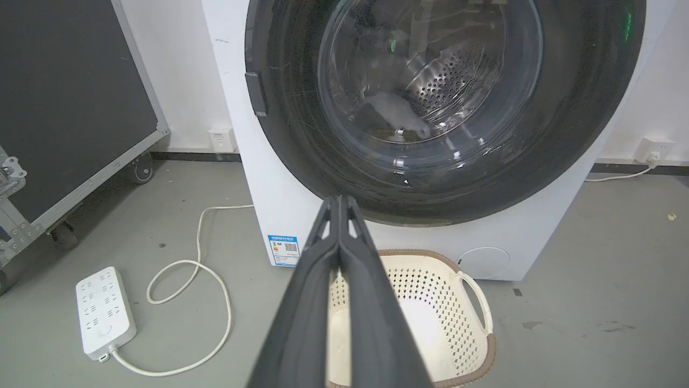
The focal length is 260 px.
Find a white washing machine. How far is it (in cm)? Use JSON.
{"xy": [429, 106], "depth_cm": 43.3}
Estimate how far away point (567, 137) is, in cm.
35.1
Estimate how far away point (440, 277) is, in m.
0.54
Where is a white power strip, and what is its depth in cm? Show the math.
Location: (106, 321)
Edges: (79, 322), (129, 307)
Size in pixels = sqrt((129 - 79)^2 + (322 - 307)^2) = 52 px
Actual size: about 11.0 cm
Depth = focal length * actual size / size in pixels = 260 * 11.0 / 52 = 55.0 cm
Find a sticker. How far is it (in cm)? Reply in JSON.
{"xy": [283, 243], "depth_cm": 61.0}
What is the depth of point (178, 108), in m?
1.05
